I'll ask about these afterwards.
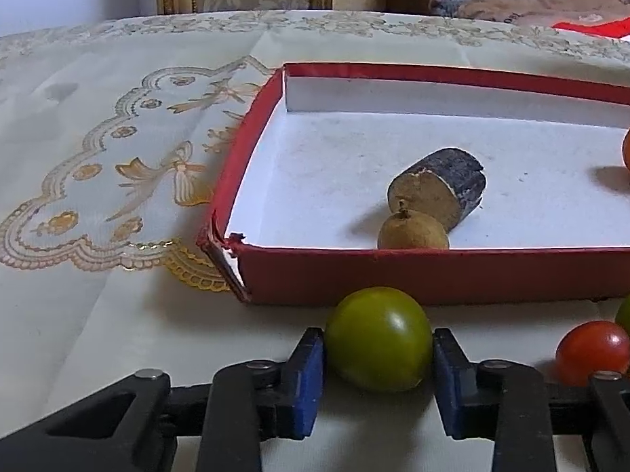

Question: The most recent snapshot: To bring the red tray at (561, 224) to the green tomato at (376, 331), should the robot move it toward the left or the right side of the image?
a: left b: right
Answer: a

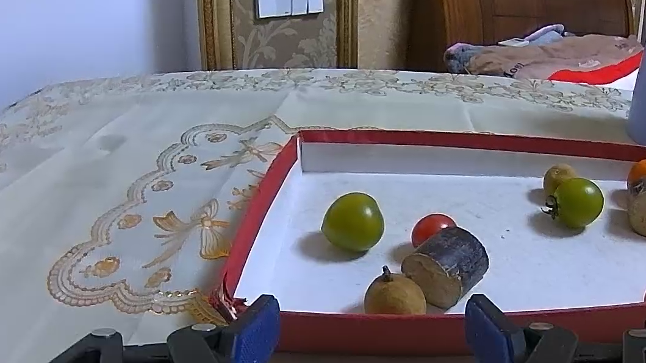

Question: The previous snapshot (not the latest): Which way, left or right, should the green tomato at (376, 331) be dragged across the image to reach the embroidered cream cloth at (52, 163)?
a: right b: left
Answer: b

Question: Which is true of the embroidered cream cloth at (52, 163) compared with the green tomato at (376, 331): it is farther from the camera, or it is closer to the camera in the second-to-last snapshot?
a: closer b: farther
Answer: b

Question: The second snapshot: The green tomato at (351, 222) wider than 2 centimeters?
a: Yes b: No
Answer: a

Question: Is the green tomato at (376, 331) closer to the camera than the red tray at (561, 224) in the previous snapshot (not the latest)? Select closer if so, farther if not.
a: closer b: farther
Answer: a

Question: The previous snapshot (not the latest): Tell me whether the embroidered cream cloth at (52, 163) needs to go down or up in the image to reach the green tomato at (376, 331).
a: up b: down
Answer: b

